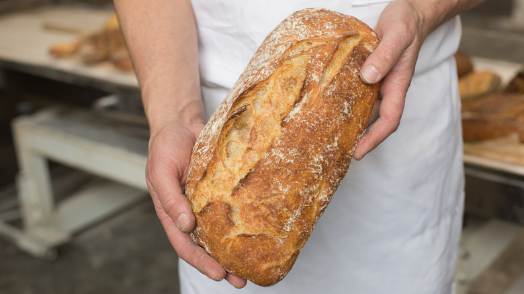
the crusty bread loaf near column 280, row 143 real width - 15.4 cm
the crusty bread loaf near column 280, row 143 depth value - 80.5 cm
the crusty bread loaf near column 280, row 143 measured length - 30.0 cm
